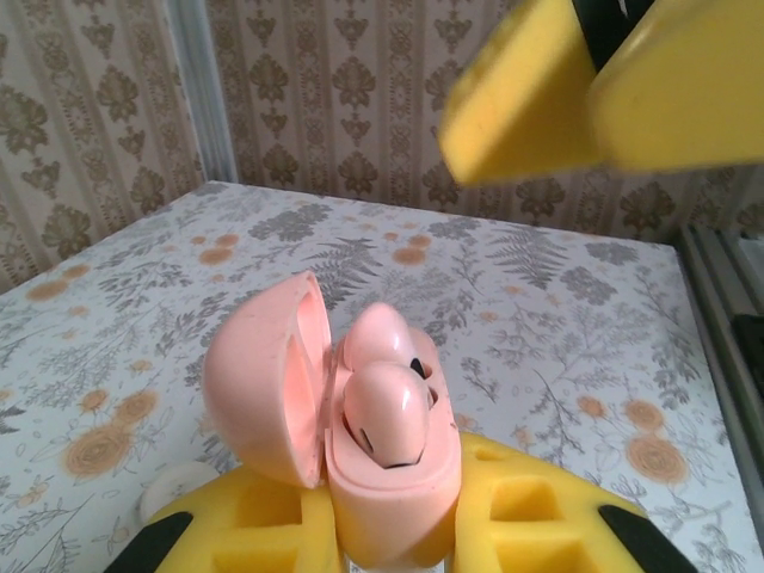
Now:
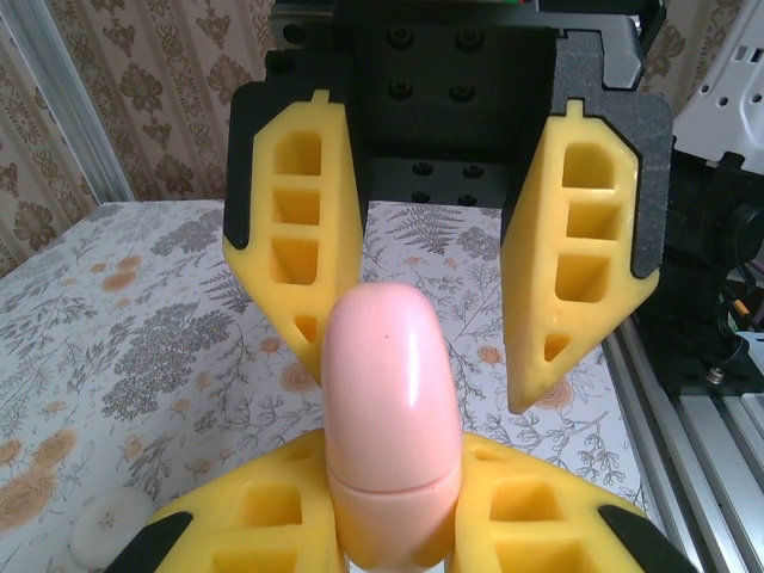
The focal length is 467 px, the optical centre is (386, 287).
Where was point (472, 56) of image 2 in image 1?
moved
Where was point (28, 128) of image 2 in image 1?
[161, 100]
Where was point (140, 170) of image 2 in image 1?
[249, 155]
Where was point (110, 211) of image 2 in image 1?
[215, 189]
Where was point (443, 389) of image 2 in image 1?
moved
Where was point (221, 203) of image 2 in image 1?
[320, 201]
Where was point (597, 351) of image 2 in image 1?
[719, 429]
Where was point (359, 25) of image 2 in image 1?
moved
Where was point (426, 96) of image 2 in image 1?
moved
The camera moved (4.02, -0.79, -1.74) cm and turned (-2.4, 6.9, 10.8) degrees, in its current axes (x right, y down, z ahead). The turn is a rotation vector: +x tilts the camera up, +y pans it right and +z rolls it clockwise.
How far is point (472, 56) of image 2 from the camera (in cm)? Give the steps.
In image 1: it moved, so can't triangulate
Estimated depth ≈ 11.2 cm
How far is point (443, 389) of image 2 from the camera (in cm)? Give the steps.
In image 1: it moved, so can't triangulate
Estimated depth ≈ 6.7 cm
